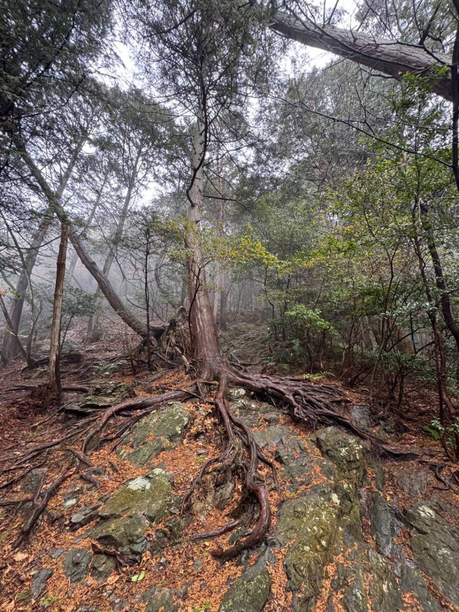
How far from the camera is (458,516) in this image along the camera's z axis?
9.70 feet

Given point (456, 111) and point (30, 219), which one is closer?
point (456, 111)

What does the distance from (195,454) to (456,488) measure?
400 centimetres

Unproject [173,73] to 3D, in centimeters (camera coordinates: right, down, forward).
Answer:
(-180, -749, 704)

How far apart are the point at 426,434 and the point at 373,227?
427cm

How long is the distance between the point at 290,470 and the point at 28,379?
27.5 ft

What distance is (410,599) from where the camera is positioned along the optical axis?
88.4 inches

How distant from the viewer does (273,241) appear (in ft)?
31.8

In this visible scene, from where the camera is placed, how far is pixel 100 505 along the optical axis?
2.72 meters

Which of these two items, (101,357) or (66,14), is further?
(101,357)

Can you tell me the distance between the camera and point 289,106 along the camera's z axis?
30.0 feet

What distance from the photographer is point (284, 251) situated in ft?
31.7

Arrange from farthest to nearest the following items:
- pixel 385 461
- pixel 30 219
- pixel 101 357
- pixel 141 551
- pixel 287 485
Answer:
1. pixel 101 357
2. pixel 30 219
3. pixel 385 461
4. pixel 287 485
5. pixel 141 551

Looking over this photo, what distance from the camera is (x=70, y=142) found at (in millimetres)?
6102

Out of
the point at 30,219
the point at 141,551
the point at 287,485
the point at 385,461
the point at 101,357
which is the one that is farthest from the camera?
the point at 101,357

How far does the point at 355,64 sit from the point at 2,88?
40.4 ft

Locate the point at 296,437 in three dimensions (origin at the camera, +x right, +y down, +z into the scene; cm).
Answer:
(124, 245, 409)

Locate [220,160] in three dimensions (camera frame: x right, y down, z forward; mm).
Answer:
(-579, -9414, 14195)

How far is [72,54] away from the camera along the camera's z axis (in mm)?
4695

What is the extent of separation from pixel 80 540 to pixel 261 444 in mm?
2650

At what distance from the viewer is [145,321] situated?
61.1 ft

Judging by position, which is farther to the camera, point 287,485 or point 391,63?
point 391,63

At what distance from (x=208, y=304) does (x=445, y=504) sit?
20.3ft
